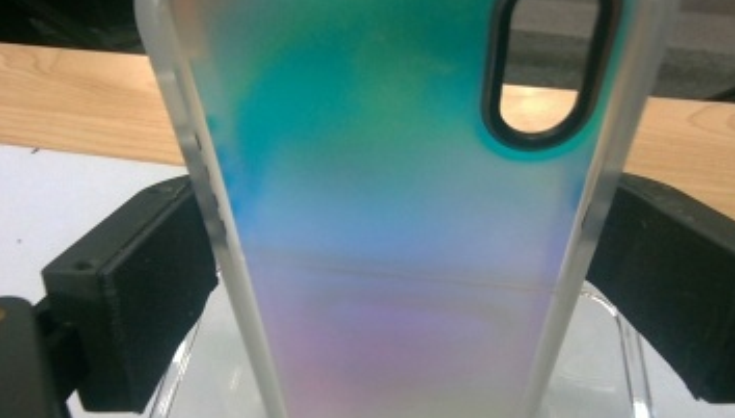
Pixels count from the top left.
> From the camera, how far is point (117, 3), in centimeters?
122.9 cm
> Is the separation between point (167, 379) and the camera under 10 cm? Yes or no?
no
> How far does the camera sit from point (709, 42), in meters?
1.343 m
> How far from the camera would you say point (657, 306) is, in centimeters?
8.2 cm
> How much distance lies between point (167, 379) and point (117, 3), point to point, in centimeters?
137.6 cm
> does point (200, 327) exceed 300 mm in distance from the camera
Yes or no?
no
